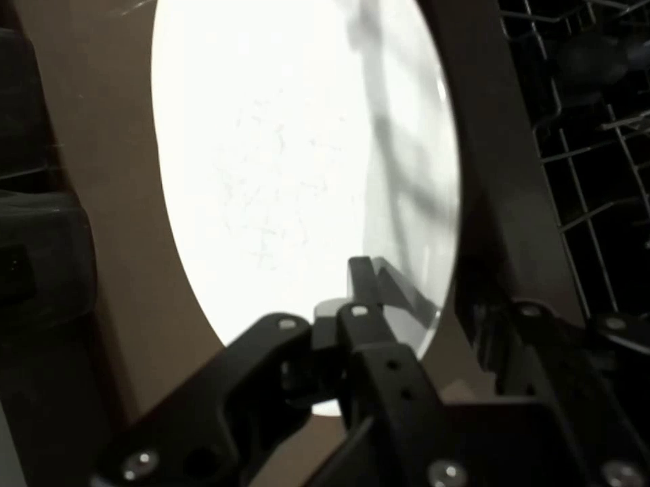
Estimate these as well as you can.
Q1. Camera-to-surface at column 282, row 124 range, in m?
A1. about 0.211 meters

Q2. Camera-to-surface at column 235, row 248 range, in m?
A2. about 0.252 meters

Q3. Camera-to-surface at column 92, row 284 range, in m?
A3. about 0.537 meters

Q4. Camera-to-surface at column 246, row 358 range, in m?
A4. about 0.107 meters

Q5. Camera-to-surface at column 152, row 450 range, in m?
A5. about 0.082 meters

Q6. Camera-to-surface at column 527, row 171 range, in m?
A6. about 0.181 meters

